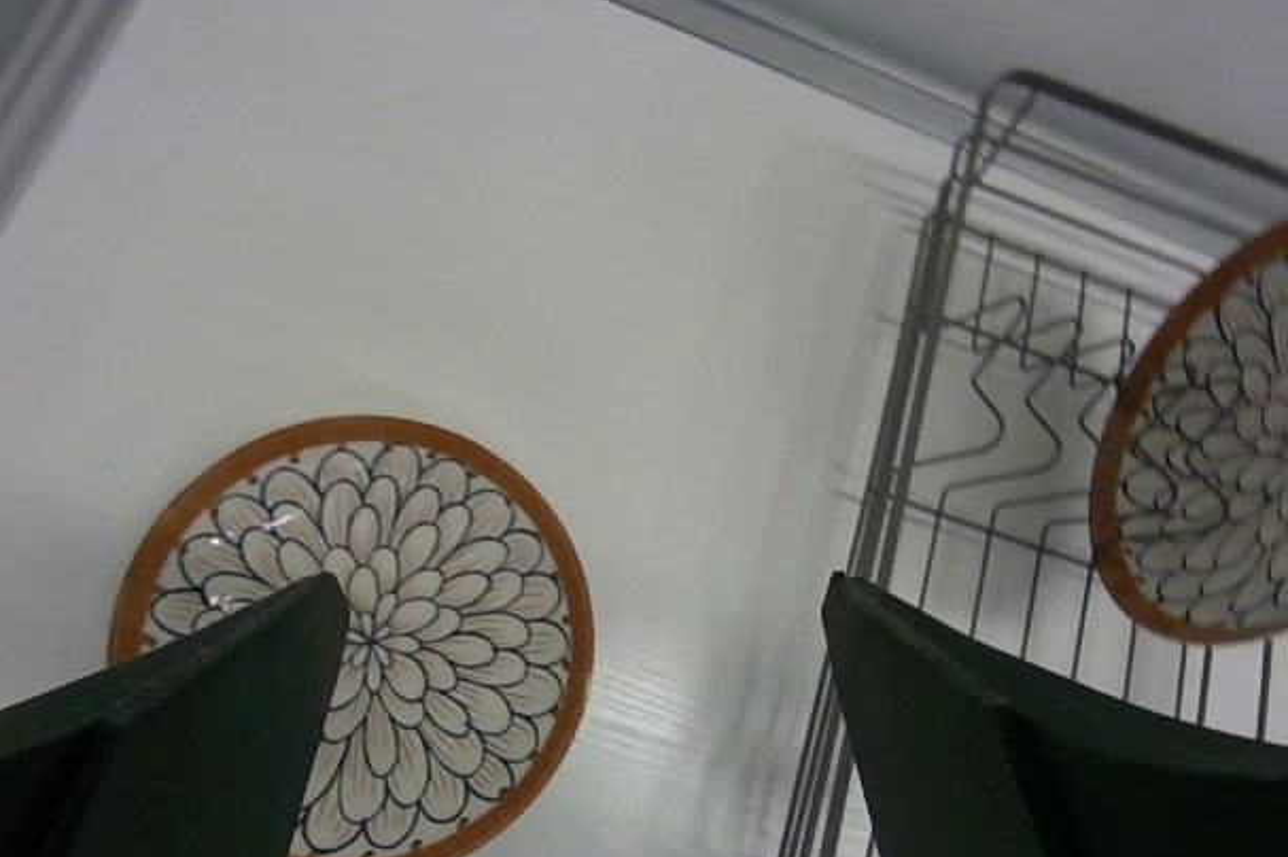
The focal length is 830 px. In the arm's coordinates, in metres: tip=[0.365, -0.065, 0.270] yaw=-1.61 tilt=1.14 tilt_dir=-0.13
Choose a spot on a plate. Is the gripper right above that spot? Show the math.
Plate: at (465, 667)
Going straight down, the gripper lands at: (495, 672)
Gap right in the picture ≈ -0.014 m
Gap up in the picture ≈ 0.002 m
Picture right, in the arm's axes = (cos(yaw), sin(yaw)) = (cos(-1.61), sin(-1.61)) = (-0.039, -0.999)
Picture up, in the arm's axes = (-sin(yaw), cos(yaw)) = (0.999, -0.039)
Move = gap right × picture right + gap up × picture up = -0.014 × (-0.039, -0.999) + 0.002 × (0.999, -0.039) = (0.003, 0.014) m
Target = tip + move = (0.365, -0.065) + (0.003, 0.014) = (0.368, -0.051) m
Distance to move = √(0.003² + 0.014²) = 0.014 m
Lined up (within 0.02 m)? 0.014 < 0.02, so yes
